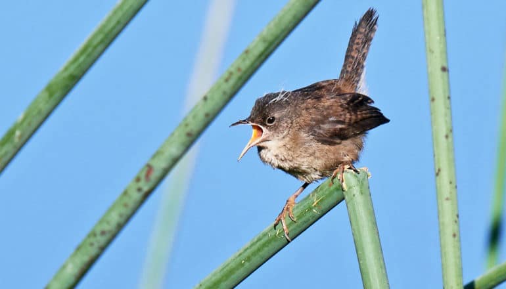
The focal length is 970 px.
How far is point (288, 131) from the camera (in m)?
0.481
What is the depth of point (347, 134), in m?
0.482
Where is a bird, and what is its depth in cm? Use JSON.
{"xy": [317, 122], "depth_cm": 48.6}
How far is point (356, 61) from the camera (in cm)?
51.4
